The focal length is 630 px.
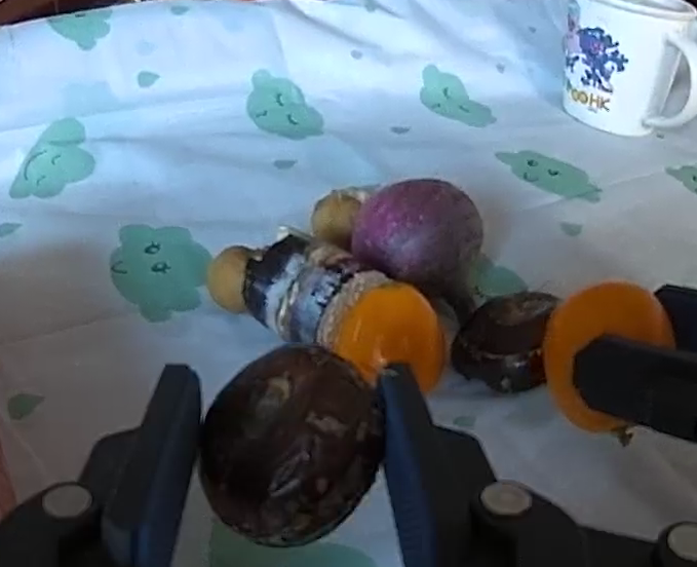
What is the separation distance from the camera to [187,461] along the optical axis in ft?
0.337

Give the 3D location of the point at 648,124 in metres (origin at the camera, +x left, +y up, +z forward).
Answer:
(-0.211, 0.105, 0.392)

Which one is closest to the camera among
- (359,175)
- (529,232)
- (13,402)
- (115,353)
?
(13,402)

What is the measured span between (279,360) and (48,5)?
2.792 meters

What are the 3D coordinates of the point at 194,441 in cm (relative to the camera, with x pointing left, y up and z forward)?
(2.7, -2.9, 10.8)

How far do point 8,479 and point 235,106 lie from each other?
27.6 cm

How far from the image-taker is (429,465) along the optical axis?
0.090 m

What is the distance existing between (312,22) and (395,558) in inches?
13.99

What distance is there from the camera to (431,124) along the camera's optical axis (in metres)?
0.388

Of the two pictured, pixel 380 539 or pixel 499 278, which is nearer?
pixel 380 539

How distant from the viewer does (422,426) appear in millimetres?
100

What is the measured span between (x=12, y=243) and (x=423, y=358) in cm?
19.5

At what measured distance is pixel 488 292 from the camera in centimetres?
25.7

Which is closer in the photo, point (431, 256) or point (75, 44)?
point (431, 256)

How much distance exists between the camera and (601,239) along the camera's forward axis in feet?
0.953

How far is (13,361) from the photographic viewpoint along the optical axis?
0.206m

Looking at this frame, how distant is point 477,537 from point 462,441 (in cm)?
2.1

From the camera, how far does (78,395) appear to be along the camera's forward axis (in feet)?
0.649

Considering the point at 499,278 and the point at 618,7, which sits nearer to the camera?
the point at 499,278

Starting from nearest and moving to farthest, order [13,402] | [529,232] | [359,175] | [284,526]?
[284,526], [13,402], [529,232], [359,175]

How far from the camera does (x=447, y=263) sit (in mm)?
225

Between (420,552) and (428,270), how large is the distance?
151 millimetres

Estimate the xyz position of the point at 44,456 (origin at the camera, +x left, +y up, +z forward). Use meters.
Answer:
(0.094, -0.057, 0.177)
